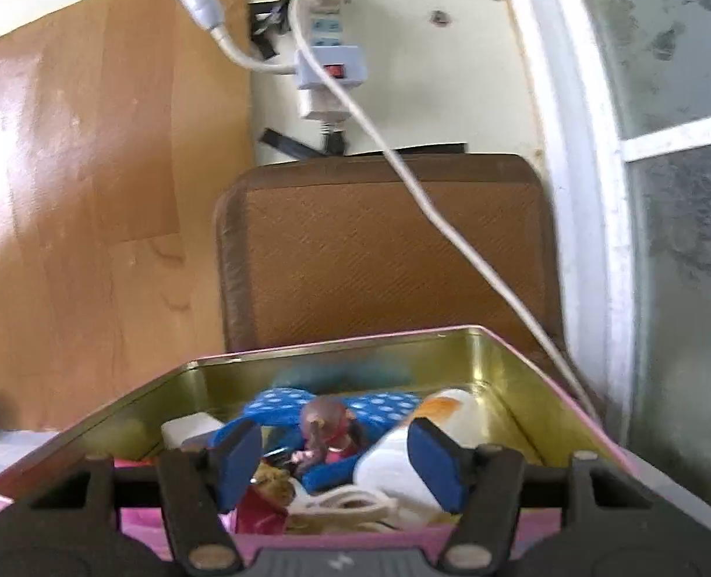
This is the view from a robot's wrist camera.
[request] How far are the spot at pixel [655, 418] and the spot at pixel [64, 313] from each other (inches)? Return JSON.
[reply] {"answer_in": 26.9}
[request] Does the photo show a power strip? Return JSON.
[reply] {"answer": true}
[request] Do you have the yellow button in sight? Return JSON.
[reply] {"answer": false}
